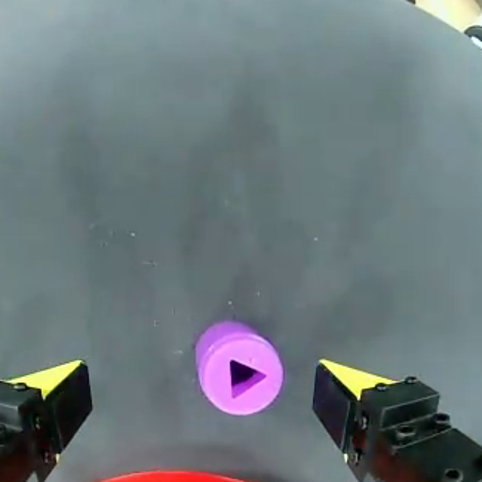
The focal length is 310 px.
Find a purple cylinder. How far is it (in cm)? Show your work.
Pixel: (239, 364)
Edge pixels: (197, 368), (282, 368)
Span in the image = 282 - 197 = 85 px
Real span: about 3.1 cm
Distance = focal length * real span / span in the image = 310 * 3.1 / 85 = 11.3 cm
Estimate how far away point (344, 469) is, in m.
0.146
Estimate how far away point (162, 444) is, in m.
0.148
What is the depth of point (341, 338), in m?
0.158
